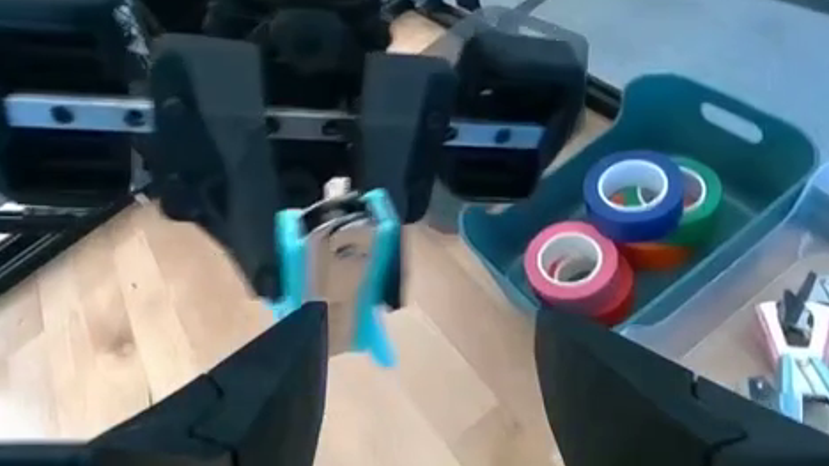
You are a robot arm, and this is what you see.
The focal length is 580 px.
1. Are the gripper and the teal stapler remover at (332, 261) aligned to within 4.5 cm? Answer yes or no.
yes
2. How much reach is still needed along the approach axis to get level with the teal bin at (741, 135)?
approx. 29.8 cm
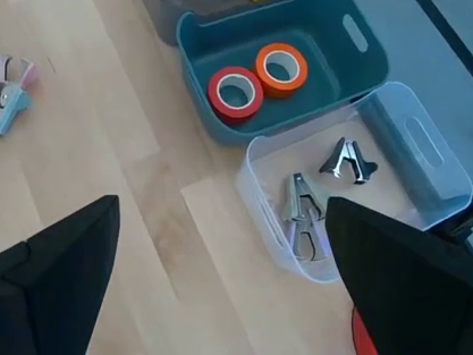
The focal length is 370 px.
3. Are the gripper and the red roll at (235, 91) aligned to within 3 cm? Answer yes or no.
no
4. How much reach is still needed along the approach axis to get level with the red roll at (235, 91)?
approx. 33.0 cm
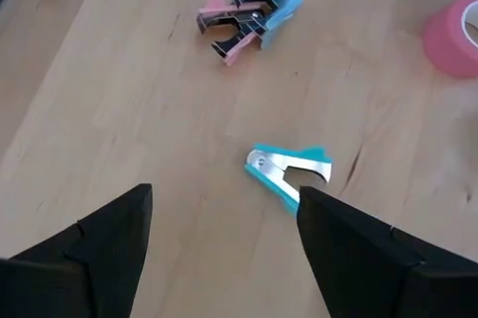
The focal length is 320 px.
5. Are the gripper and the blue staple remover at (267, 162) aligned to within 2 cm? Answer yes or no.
no
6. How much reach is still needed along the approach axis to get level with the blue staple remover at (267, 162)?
approx. 10.5 cm
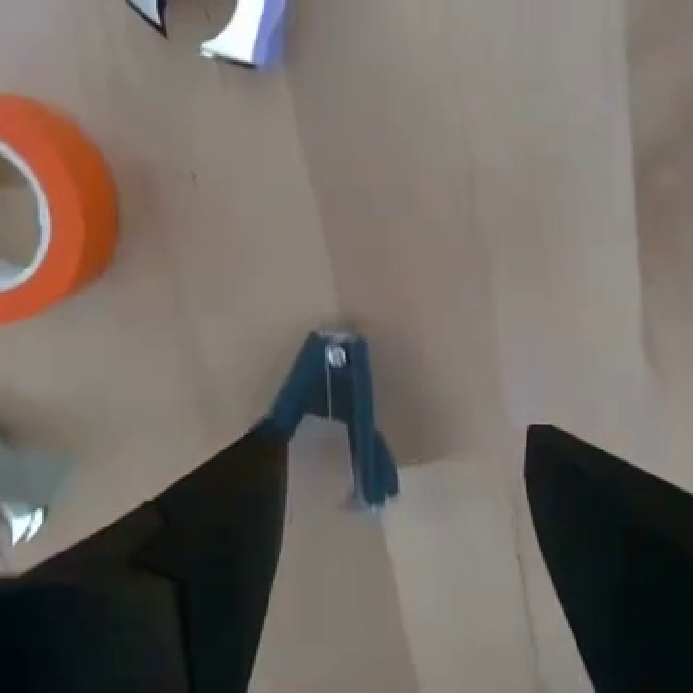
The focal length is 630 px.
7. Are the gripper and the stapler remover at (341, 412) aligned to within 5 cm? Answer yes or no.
yes
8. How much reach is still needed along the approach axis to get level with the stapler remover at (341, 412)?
approx. 8.3 cm
